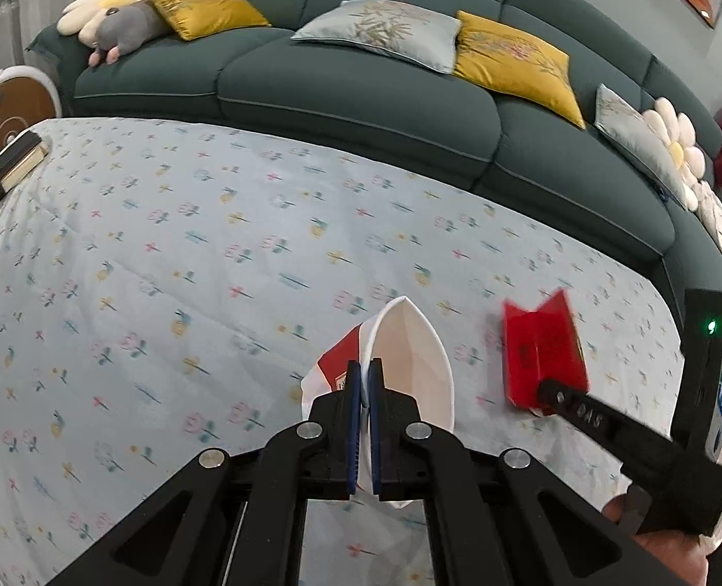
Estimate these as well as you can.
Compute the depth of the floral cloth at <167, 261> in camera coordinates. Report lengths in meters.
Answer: 0.223
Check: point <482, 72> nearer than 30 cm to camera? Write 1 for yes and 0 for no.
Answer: 0
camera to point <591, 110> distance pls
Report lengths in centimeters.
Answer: 80.7
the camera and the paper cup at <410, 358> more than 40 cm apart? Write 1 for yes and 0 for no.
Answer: 0
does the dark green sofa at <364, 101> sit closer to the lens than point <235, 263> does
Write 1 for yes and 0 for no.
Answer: 0
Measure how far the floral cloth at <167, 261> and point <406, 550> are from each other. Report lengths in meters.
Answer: 0.272
